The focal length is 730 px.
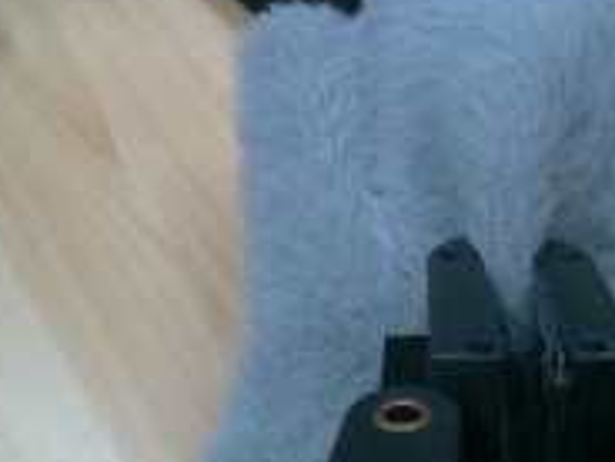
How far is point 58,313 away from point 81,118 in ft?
0.233

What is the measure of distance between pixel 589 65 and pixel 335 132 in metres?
0.053

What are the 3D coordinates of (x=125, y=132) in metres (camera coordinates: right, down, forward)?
(-0.054, -0.030, 0.237)

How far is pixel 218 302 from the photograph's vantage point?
0.636ft

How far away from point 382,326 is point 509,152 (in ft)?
0.128

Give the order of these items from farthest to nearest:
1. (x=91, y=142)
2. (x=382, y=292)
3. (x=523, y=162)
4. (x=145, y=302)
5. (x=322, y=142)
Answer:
1. (x=91, y=142)
2. (x=145, y=302)
3. (x=322, y=142)
4. (x=382, y=292)
5. (x=523, y=162)

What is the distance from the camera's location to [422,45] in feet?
0.437

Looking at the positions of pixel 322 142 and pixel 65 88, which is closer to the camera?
pixel 322 142

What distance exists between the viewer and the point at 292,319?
0.472 ft

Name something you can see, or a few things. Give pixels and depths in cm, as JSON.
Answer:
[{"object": "fuzzy mitten", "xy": [523, 95], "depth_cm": 11.3}]

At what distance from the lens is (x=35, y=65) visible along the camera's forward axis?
10.47 inches

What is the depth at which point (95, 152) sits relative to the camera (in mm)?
235

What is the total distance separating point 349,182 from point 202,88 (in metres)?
0.110

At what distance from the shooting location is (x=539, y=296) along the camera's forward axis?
91 millimetres

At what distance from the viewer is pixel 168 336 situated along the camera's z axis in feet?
0.628

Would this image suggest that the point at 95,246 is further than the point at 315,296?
Yes

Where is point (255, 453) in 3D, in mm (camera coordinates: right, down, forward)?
(-9, 41, 135)

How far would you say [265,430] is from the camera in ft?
0.449
